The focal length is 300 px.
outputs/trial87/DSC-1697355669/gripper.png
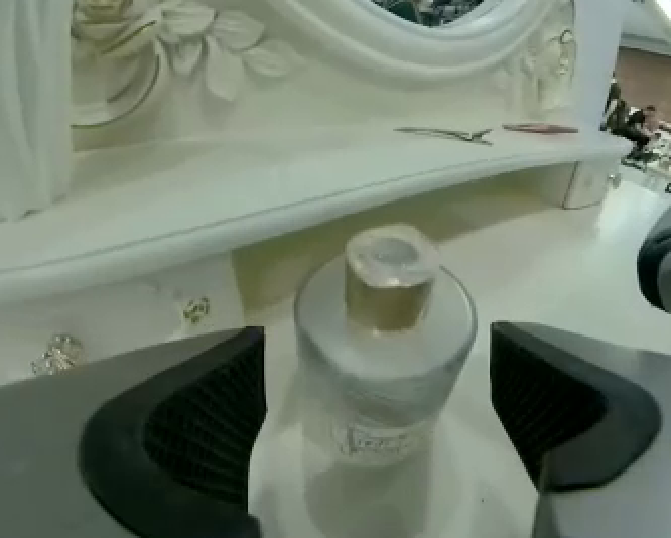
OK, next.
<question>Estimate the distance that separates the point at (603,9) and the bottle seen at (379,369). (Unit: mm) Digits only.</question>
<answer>723</answer>
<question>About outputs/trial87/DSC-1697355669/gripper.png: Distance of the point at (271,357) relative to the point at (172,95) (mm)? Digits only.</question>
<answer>179</answer>
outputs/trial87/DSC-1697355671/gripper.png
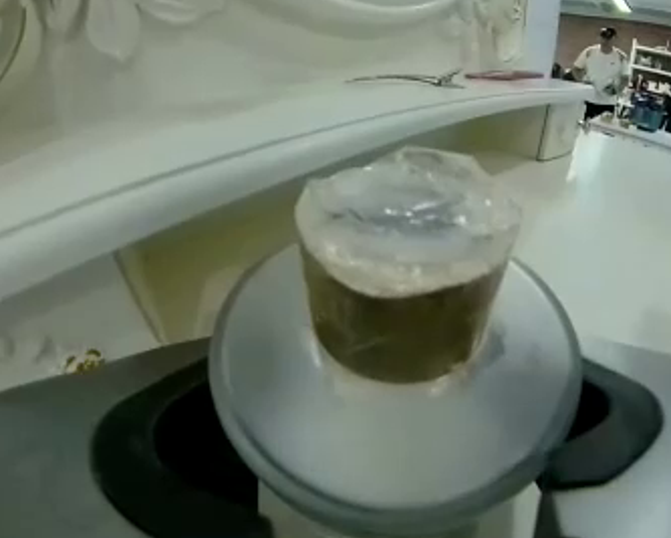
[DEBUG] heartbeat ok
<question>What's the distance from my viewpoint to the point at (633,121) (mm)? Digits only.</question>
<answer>1618</answer>
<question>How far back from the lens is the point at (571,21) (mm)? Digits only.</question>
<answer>2821</answer>
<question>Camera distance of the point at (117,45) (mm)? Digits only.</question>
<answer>117</answer>
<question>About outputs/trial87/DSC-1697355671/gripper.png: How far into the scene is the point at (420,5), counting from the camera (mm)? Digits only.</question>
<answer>189</answer>
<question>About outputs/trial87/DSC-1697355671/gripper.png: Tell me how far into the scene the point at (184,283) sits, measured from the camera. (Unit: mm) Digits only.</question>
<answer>164</answer>
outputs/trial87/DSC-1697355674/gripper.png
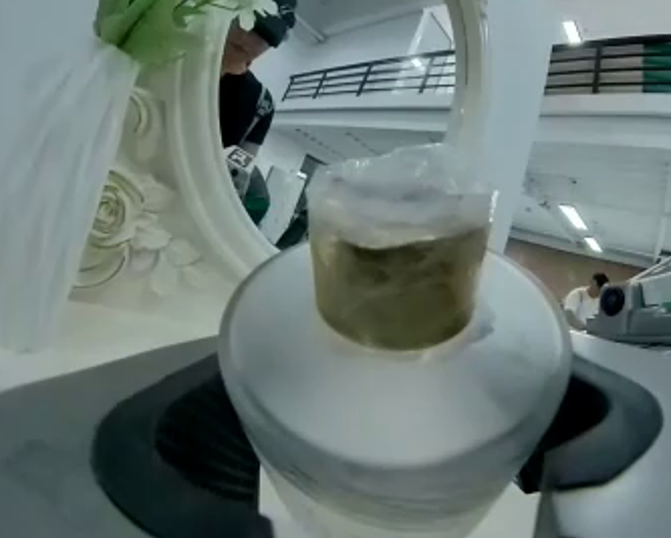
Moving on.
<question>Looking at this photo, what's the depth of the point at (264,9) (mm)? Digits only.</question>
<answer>194</answer>
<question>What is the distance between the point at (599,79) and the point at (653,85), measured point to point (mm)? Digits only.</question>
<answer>582</answer>
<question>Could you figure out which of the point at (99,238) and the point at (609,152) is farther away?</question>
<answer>point at (609,152)</answer>
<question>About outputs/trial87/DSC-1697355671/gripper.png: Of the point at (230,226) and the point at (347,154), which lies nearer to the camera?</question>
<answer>point at (347,154)</answer>
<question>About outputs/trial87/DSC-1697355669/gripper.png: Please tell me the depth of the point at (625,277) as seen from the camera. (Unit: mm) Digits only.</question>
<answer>223</answer>
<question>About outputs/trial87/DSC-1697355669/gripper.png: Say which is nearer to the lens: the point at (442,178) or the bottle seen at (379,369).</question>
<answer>bottle seen at (379,369)</answer>
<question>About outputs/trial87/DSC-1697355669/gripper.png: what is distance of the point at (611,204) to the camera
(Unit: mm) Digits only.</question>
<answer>338</answer>
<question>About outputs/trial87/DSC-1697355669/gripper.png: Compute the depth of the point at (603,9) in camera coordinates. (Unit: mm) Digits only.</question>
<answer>296</answer>
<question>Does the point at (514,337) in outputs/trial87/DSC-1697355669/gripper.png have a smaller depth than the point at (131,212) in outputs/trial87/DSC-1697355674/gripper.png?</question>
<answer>Yep</answer>
